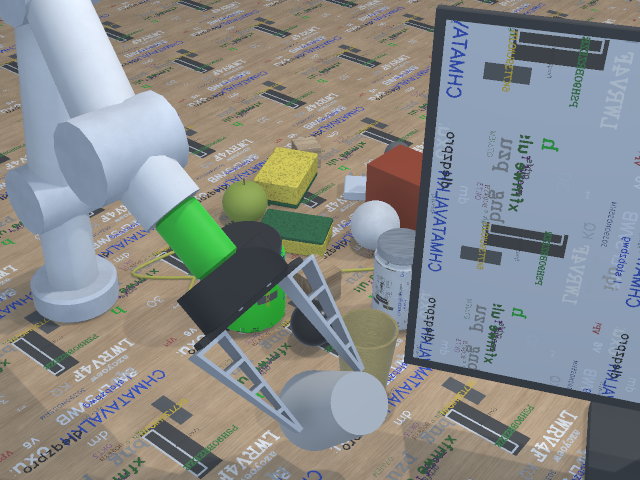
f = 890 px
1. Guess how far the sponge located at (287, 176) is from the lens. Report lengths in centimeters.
128.7 centimeters
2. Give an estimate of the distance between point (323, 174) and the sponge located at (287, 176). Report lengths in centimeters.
9.7 centimeters
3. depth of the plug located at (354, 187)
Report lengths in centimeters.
131.0 centimeters
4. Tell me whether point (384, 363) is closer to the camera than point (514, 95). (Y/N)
N
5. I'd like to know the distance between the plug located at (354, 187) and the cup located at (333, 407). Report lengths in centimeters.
61.4 centimeters
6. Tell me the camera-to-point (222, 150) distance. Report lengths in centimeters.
142.6 centimeters
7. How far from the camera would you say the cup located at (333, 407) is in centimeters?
73.6 centimeters
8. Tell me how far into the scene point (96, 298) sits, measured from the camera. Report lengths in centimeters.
106.4 centimeters
